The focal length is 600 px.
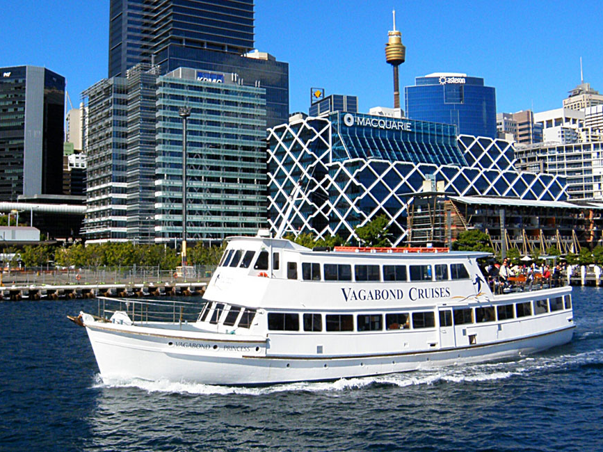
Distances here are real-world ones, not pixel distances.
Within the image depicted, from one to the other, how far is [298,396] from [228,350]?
3484 mm

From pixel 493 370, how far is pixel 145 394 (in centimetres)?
1655

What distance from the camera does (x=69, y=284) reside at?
7048 cm

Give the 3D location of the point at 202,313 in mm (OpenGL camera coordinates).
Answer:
(-4805, -4252, -29231)

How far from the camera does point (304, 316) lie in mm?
26437

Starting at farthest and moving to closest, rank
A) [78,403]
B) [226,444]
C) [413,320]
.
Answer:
[413,320]
[78,403]
[226,444]

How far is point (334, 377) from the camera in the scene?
26.8 meters

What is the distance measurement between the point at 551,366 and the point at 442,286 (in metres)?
7.17

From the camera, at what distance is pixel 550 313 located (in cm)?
3379

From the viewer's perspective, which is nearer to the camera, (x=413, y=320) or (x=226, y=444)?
(x=226, y=444)

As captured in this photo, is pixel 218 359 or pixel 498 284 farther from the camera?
pixel 498 284

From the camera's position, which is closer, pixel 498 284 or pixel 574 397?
pixel 574 397

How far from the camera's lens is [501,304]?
31.2 meters

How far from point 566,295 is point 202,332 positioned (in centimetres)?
2180

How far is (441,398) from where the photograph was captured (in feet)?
82.7

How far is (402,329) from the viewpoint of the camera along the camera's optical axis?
28002 millimetres

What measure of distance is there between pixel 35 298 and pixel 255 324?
47288 millimetres

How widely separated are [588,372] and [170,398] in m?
20.4

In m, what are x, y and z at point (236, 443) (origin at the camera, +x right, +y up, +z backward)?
(-2.20, -7.33, -20.26)

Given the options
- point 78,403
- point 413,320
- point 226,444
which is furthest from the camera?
point 413,320

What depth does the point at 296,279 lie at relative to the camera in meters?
27.0

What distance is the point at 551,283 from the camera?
3610cm

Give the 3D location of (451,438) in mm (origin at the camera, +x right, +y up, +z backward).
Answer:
(5263, -7446, -21049)
